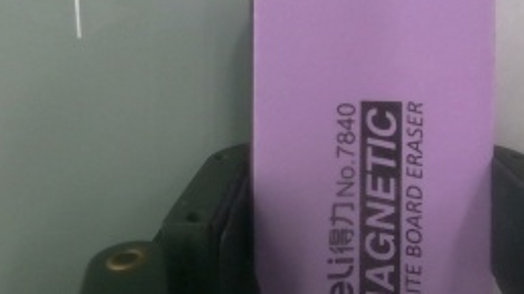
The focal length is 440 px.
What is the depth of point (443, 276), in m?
0.079
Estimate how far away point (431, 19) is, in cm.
8.0
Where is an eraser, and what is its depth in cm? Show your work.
Position in the image: (372, 147)
Edges: (252, 166), (488, 166)
Size in pixels = 488 − 252 = 236 px
True size ≈ 4.3 cm
Depth = focal length × true size / size in pixels = 440 × 4.3 / 236 = 8.0 cm
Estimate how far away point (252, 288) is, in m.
0.075
